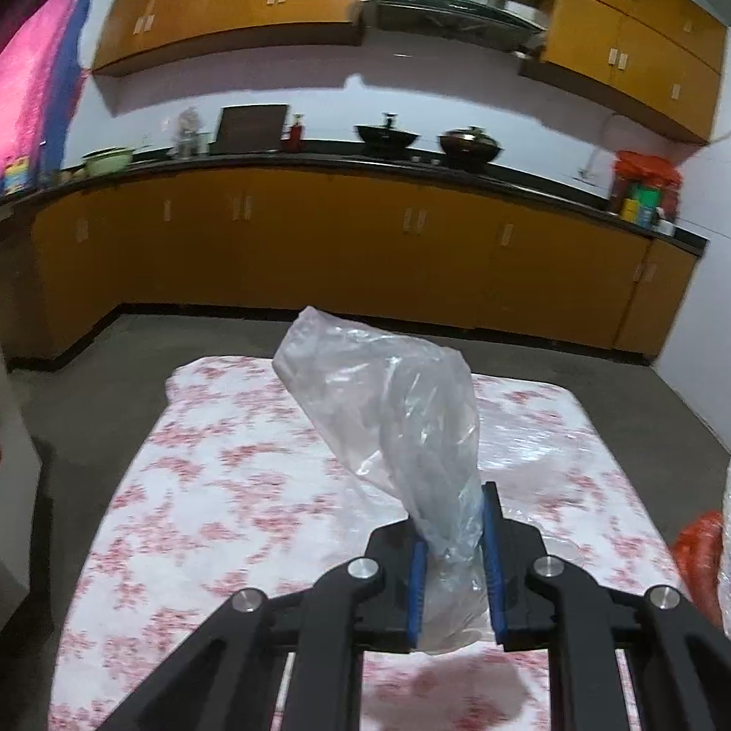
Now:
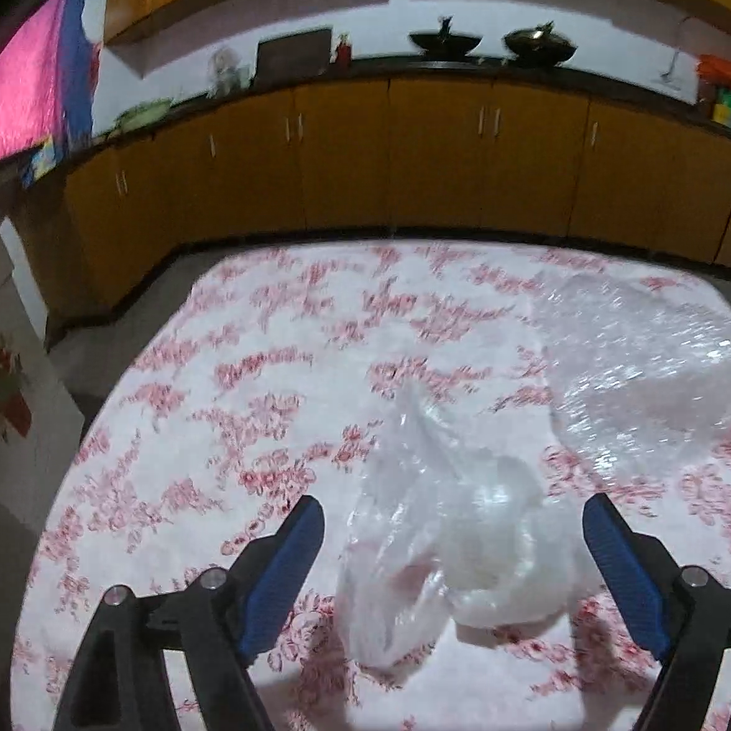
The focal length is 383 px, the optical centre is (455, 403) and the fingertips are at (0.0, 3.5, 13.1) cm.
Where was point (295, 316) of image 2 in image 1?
[270, 418]
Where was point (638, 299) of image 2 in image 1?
[489, 419]
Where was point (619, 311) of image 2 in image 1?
[477, 426]
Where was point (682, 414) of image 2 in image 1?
[510, 489]
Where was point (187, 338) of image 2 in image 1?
[192, 425]
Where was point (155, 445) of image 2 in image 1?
[185, 499]
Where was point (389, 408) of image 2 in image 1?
[339, 485]
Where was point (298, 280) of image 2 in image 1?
[267, 389]
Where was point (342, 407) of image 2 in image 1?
[310, 483]
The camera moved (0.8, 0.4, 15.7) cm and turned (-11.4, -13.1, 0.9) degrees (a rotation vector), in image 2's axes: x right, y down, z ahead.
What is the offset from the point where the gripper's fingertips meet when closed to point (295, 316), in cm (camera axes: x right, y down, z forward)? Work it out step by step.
Same point in image 1: (270, 418)
Lens distortion: too large to triangulate
Depth ≈ 26.5 cm
Right of the camera ≈ -12.1 cm
Down from the camera ≈ -6.5 cm
Offset = (right, down, depth) − fingertips = (-12.1, -6.5, 26.5) − (0.0, 3.5, 13.1) = (-12.1, -10.0, 13.4) cm
Between the fingers? no
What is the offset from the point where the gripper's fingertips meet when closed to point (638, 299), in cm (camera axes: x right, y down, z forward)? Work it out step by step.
Same point in image 1: (489, 419)
Lens distortion: too large to triangulate
Depth ≈ 21.8 cm
Right of the camera ≈ 11.6 cm
Down from the camera ≈ -6.6 cm
Offset = (right, down, depth) − fingertips = (11.6, -6.6, 21.8) − (0.0, 3.5, 13.1) = (11.6, -10.1, 8.7) cm
Between the fingers? no
